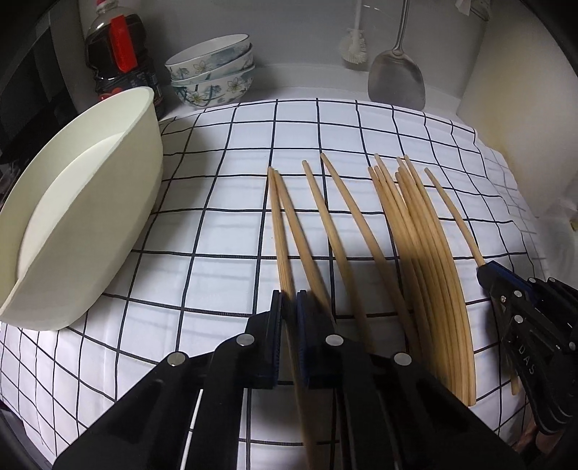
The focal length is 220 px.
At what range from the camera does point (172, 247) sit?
0.15m

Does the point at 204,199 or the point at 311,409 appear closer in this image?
the point at 311,409

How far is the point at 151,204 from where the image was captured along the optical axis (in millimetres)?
153

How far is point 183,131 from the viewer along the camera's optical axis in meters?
0.21

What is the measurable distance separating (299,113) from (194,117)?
5.01 inches

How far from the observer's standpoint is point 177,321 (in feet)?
0.40

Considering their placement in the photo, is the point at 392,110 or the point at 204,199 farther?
the point at 392,110

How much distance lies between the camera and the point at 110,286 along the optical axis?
12.9cm

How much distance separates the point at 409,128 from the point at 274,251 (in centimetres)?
22.2

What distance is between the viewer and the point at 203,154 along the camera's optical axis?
0.661 ft

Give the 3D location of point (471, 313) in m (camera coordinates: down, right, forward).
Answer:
(0.054, 0.138, 0.119)

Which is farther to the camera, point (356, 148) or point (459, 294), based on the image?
point (356, 148)

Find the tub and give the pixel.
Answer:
[90, 216]

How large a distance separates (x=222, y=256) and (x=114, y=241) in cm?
7.8

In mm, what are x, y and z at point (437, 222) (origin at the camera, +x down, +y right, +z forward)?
(-16, 124, 156)

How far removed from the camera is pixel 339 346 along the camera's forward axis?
0.244 ft

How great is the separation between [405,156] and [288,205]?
0.14m

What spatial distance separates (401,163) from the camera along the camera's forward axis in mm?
195
